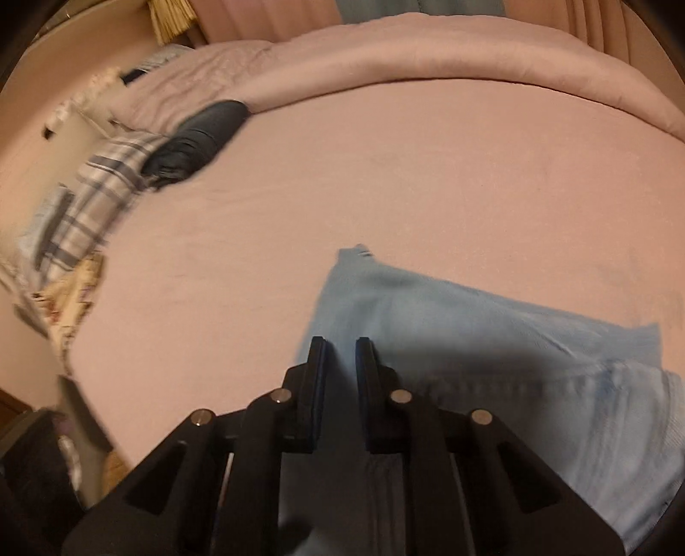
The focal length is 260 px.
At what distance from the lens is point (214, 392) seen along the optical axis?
15.7cm

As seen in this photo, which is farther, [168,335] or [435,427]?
[168,335]

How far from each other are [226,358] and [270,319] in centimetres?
4.5

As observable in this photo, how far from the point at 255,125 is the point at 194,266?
384 mm

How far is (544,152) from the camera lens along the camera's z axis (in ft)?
0.622

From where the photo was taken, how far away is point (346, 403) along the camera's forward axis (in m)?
0.122

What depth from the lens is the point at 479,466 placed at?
0.052m

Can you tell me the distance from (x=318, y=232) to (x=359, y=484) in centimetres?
18.2

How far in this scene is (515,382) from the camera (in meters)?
0.105

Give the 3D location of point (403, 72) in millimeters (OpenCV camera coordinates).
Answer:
(110, -386, 365)

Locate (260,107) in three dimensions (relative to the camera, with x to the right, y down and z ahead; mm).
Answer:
(-194, -400, 494)

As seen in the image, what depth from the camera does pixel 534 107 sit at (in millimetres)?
239

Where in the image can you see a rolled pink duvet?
(428, 60)

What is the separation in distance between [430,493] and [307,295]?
150 mm

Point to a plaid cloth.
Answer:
[98, 189]

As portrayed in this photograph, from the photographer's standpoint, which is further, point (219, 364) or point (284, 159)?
point (284, 159)

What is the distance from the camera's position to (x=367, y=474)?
10.1 cm

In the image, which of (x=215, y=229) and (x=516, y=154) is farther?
(x=215, y=229)

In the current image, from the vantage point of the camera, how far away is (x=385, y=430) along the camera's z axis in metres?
0.069
